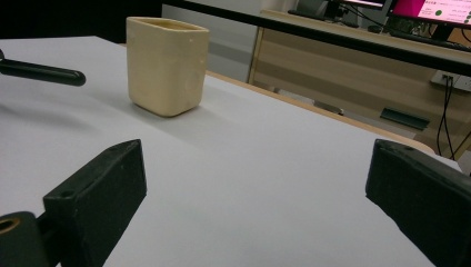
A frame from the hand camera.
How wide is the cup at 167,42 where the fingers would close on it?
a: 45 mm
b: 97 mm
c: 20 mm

b

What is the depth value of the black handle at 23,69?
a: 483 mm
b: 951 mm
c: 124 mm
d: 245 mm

d

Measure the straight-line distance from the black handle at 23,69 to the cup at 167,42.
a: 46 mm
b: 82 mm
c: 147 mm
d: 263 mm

c

